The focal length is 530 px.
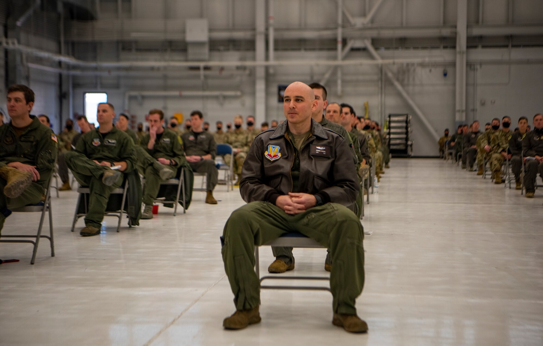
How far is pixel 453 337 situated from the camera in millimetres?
2584

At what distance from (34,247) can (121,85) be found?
19.6 metres

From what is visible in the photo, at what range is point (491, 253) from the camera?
4.64 m

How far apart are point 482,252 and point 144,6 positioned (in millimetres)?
20522

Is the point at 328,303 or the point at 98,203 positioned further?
the point at 98,203

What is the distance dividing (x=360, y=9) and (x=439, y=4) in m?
3.25

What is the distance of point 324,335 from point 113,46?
21892 millimetres

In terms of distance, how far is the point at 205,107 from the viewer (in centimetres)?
2258

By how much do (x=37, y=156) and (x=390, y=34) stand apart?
19.8 metres

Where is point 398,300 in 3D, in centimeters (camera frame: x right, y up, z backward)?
(78, -78, -324)

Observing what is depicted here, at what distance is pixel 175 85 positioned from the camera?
22.6 metres

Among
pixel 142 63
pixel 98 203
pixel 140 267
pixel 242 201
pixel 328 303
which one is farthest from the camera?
pixel 142 63

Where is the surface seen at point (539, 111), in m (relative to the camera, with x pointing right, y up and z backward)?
(11.20, 2.56, -22.16)

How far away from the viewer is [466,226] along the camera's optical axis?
243 inches

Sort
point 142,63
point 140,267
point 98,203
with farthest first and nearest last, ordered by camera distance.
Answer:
point 142,63, point 98,203, point 140,267

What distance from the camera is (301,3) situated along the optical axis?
22.1 metres

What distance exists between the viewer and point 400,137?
22750 mm

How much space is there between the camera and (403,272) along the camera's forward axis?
3.97m

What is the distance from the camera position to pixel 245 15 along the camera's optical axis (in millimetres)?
22344

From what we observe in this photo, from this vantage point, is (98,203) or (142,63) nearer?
(98,203)

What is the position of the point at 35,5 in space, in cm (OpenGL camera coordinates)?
(-813, 577, -1830)

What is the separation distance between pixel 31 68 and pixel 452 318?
19.4 meters

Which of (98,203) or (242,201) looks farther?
(242,201)
